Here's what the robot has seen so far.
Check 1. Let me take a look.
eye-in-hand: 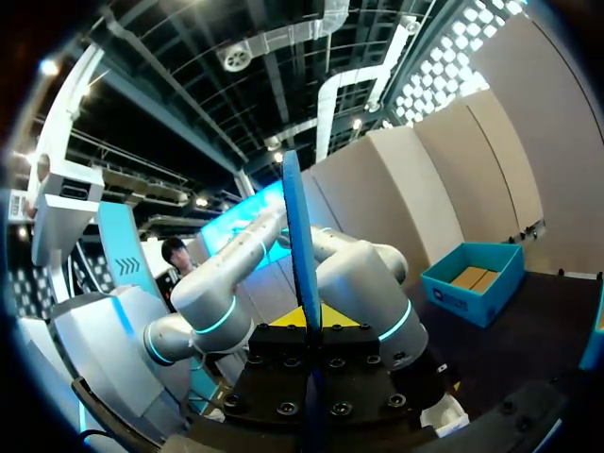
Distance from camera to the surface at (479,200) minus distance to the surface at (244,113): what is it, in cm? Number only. -345
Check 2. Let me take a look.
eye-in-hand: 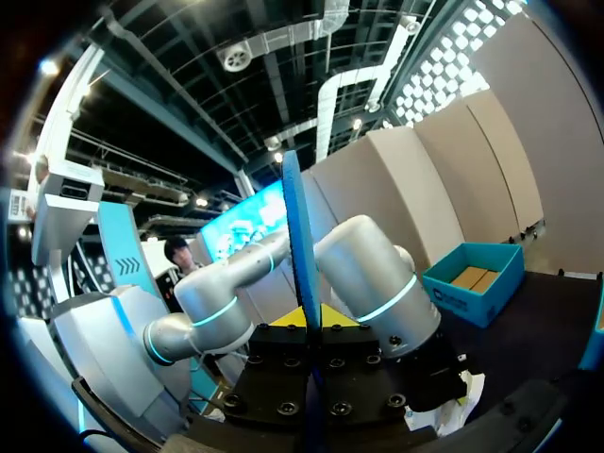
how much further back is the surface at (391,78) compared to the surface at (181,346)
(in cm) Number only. 452
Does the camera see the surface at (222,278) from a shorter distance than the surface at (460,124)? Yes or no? yes
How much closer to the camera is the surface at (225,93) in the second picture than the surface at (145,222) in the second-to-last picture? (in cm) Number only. 81
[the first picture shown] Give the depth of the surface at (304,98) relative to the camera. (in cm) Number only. 529
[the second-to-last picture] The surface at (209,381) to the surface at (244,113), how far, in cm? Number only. 661
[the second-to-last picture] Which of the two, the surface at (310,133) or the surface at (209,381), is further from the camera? surface at (310,133)
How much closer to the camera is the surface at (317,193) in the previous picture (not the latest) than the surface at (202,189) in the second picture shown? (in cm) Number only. 451
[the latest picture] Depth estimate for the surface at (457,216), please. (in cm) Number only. 191
